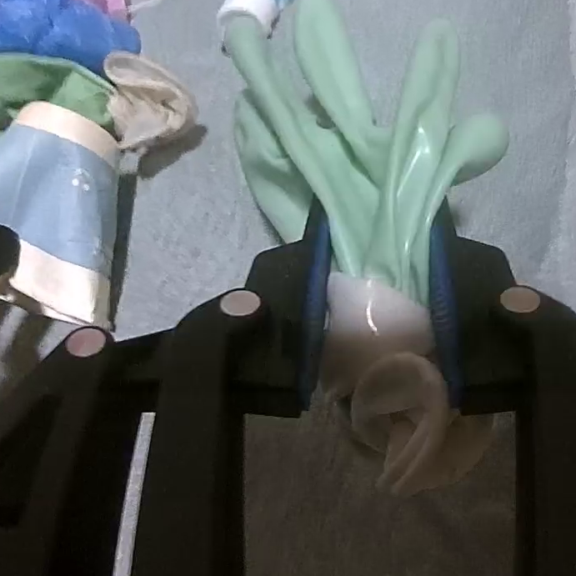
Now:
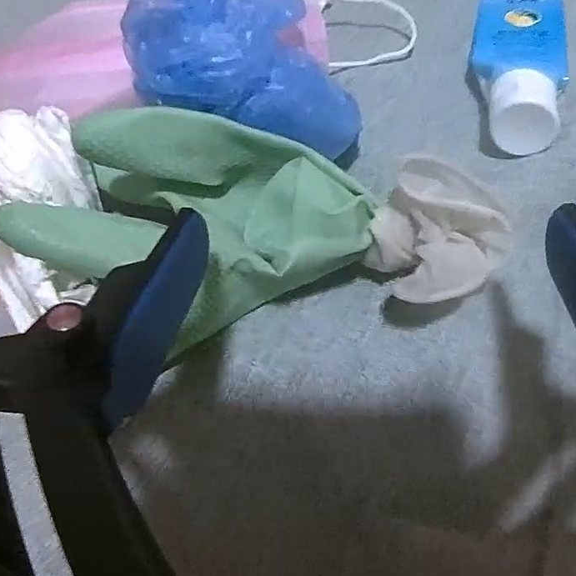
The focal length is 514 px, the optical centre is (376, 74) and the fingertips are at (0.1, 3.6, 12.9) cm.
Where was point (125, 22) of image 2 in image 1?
out of view
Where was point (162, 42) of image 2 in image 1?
out of view
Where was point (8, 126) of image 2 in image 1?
out of view
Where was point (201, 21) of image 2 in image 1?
out of view
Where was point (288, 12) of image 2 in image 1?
out of view
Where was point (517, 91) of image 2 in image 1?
[231, 1]
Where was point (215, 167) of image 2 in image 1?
[31, 87]
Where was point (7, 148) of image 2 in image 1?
out of view
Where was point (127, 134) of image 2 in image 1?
out of view
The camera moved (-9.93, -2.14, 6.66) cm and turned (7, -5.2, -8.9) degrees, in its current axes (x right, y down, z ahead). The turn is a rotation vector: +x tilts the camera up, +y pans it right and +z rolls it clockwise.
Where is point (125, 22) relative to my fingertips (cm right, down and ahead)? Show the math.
Match in image 1: out of view, so can't triangulate
Depth by eye ≈ 17.4 cm
Right of the camera ≈ -9.3 cm
Down from the camera ≈ -2.0 cm
Offset = (right, down, depth) - fingertips = (-9.3, -2.0, 17.4) - (0.1, 3.6, 12.9) = (-9.4, -5.6, 4.5) cm
Would the fingertips close on that exact spot? no
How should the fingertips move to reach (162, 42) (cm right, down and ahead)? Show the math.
Match in image 1: out of view, so can't triangulate
Depth by eye ≈ 16.0 cm
Right of the camera ≈ -7.1 cm
Down from the camera ≈ -1.1 cm
Offset = (right, down, depth) - fingertips = (-7.1, -1.1, 16.0) - (0.1, 3.6, 12.9) = (-7.2, -4.7, 3.1) cm
Would the fingertips close on that exact spot? no
